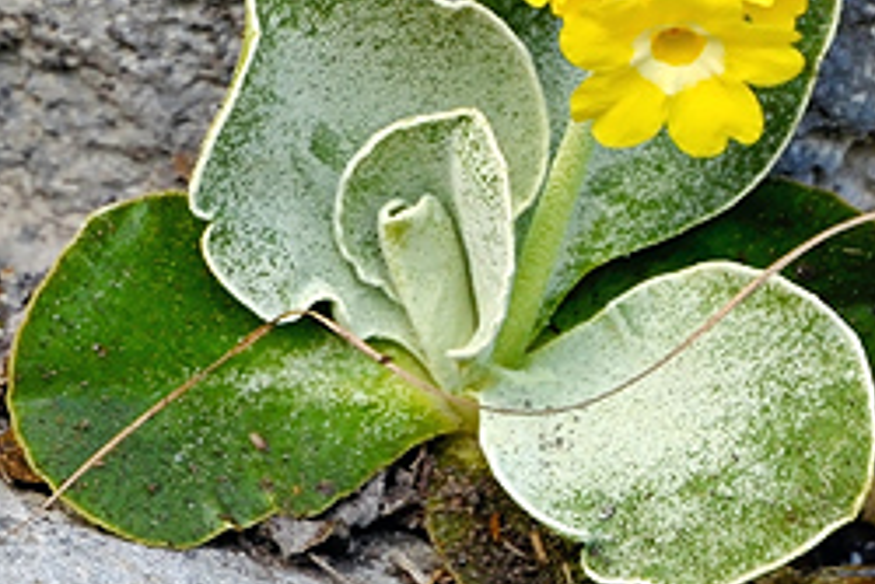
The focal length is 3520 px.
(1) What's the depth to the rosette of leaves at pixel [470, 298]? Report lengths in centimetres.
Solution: Approx. 32.5 cm
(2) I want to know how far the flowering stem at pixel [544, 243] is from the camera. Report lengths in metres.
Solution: Approx. 0.320 m
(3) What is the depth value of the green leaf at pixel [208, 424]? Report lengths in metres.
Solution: Approx. 0.317 m
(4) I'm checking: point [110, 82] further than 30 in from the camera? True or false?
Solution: False
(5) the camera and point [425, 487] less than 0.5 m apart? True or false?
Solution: True
